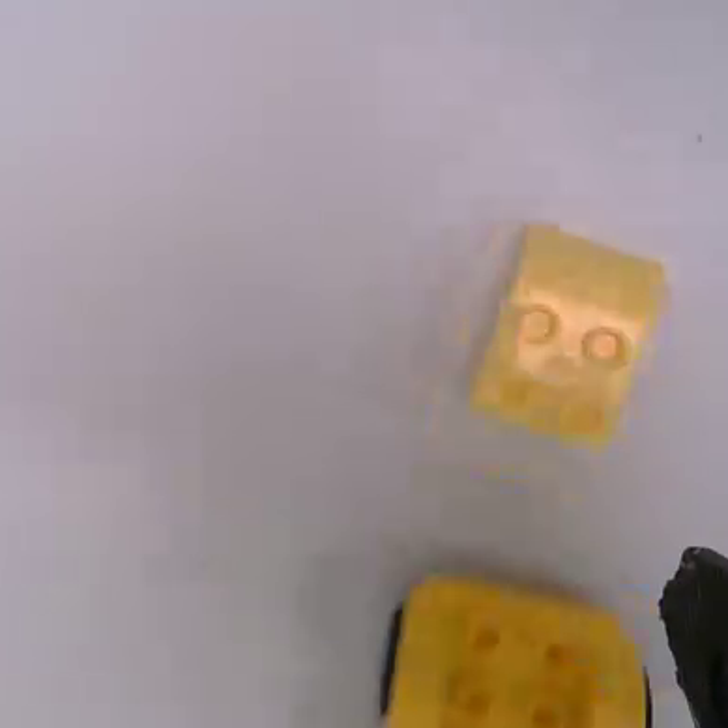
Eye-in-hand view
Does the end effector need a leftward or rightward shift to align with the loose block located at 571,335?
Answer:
right
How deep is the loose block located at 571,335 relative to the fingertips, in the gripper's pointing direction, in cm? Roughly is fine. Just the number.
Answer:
6
